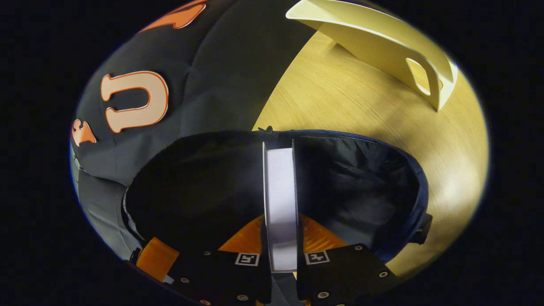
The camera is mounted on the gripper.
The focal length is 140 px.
Of pixel x=325, y=123 and the bare wooden table seen at x=345, y=100, the more remote from the camera is pixel x=325, y=123.
The white book seen at x=280, y=192 sits 13.9 centimeters from the camera.
The distance between the lens and pixel x=323, y=85 is 30.8 centimeters.
The real-world distance between the white book seen at x=280, y=192 and pixel x=211, y=95 is approximately 44.0 centimeters.
The camera depth at pixel x=278, y=217 is 12.8 centimeters.
Pixel x=281, y=187 sits 14.1 centimeters from the camera.
